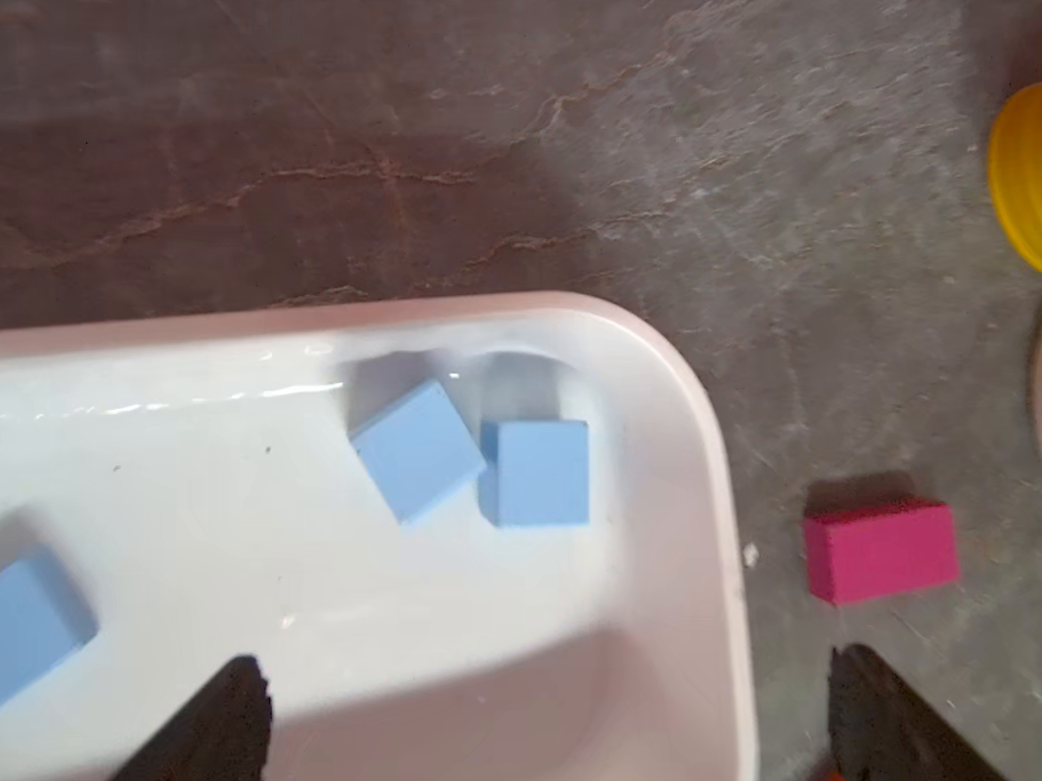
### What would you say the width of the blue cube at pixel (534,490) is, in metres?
About 0.031 m.

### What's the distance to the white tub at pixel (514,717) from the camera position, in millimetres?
Roughly 222 mm.

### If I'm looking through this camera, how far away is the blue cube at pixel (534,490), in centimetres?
It's about 20.3 cm away.

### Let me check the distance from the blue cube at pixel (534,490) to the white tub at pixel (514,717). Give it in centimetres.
That's roughly 7.9 cm.

